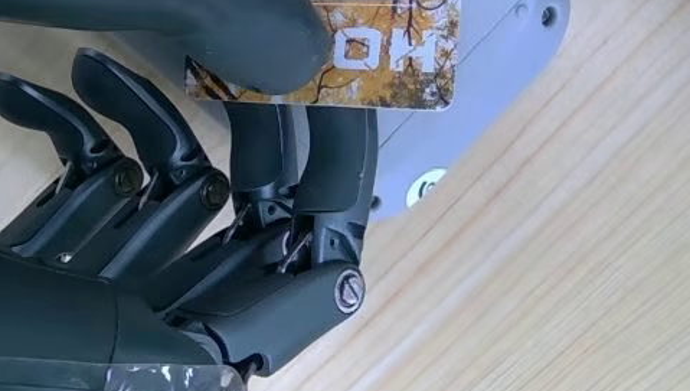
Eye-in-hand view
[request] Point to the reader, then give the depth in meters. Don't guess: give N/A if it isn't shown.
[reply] [507, 18], 0.160 m
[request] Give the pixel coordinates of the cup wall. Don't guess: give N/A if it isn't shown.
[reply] N/A
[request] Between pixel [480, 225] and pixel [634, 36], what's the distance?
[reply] 0.077 m
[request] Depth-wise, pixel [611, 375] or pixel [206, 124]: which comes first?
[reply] pixel [206, 124]
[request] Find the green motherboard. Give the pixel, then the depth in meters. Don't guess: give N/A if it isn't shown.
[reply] N/A
